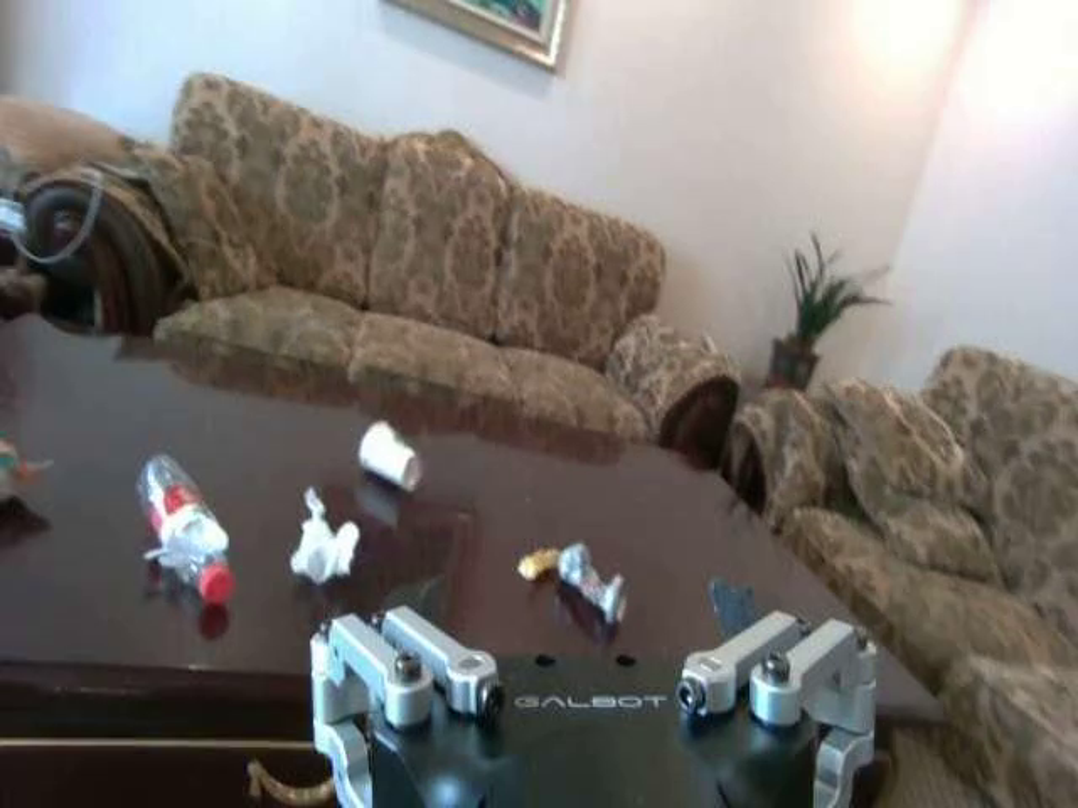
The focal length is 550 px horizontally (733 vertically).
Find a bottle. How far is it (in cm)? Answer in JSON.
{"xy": [192, 537], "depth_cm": 69.0}
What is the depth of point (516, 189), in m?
2.449
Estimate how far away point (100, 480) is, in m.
0.794
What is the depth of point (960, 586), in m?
1.544
